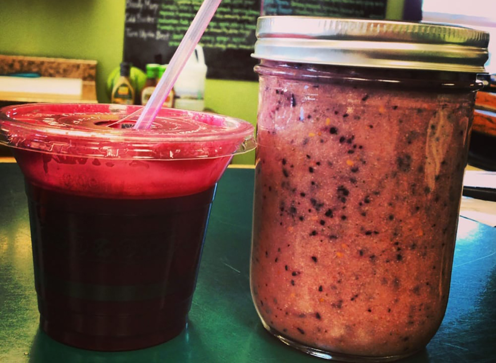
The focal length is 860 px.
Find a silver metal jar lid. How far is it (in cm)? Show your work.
Pixel: (371, 44)
Endpoints: (258, 37), (486, 49)
Size in the image = √((486 - 258)² + (49 - 37)²) = 228 px
Physical size ≈ 8.8 cm
Distance = focal length · physical size / size in the image = 860 · 8.8 / 228 = 33.2 cm
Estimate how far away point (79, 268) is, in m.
0.338
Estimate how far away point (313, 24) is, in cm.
33.7
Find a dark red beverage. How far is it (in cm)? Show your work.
Pixel: (115, 266)
Endpoints: (35, 276), (200, 254)
Size in the image = √((200 - 35)² + (276 - 254)²) = 166 px
Physical size ≈ 6.6 cm
Distance = focal length · physical size / size in the image = 860 · 6.6 / 166 = 34.2 cm
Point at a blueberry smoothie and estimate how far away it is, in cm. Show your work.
Pixel: (357, 206)
Endpoints: (347, 353), (364, 70)
Size in the image = √((364 - 347)² + (353 - 70)²) = 284 px
Physical size ≈ 11.5 cm
Distance = focal length · physical size / size in the image = 860 · 11.5 / 284 = 34.8 cm
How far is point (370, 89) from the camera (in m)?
0.333
